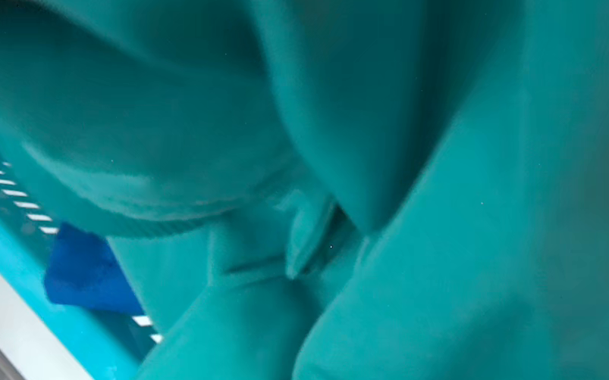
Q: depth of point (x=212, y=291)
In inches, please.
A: About 4.2 in
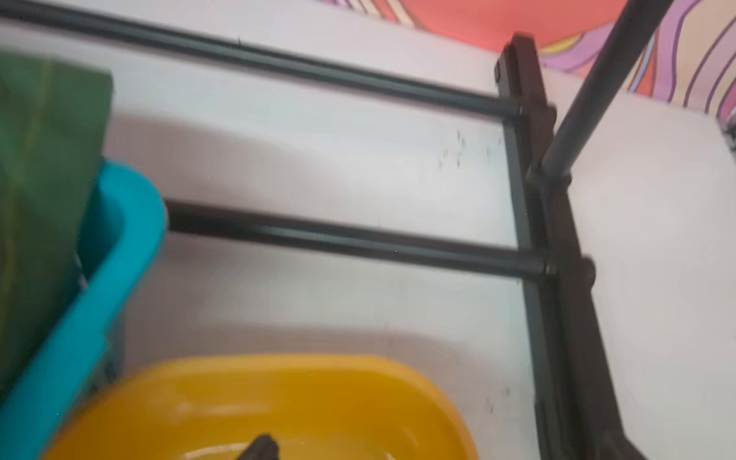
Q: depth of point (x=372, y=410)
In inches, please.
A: About 8.4 in
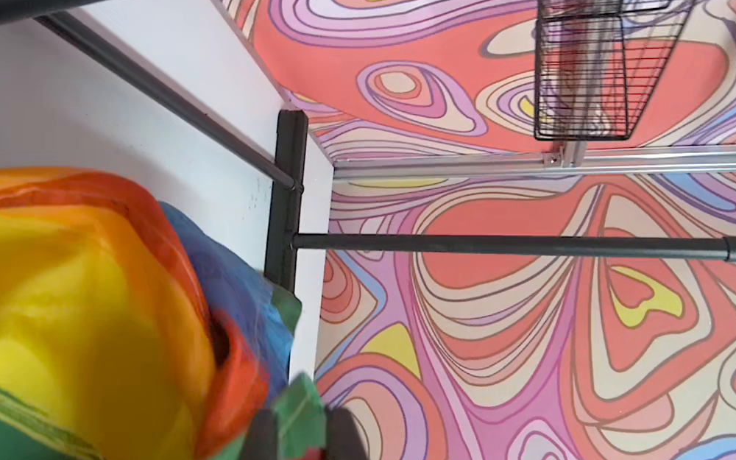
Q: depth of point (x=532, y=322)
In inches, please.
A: About 36.1 in
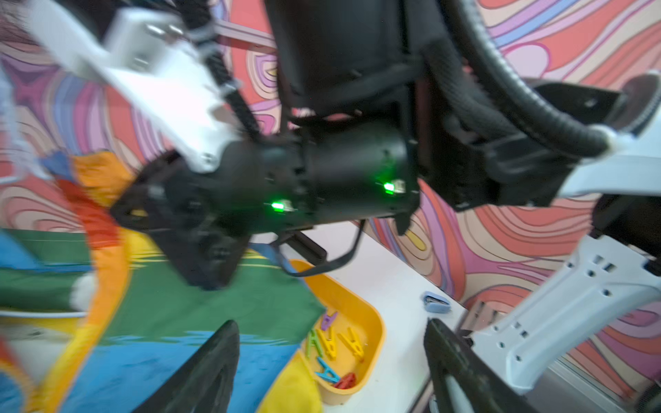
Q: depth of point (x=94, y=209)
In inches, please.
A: About 6.3 in
